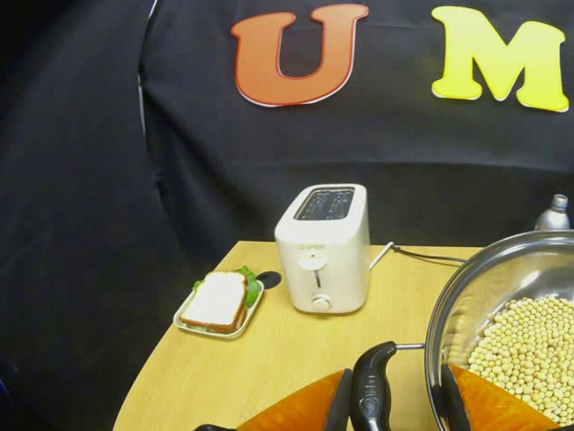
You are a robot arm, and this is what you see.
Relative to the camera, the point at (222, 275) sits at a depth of 49.0 centimetres.
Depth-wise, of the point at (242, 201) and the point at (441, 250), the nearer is the point at (441, 250).
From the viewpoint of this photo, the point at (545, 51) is 38.3 centimetres away.
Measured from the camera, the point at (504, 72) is 44.8 centimetres away.
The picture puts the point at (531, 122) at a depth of 46.0 centimetres.
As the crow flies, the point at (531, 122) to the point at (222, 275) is 73.1 centimetres.
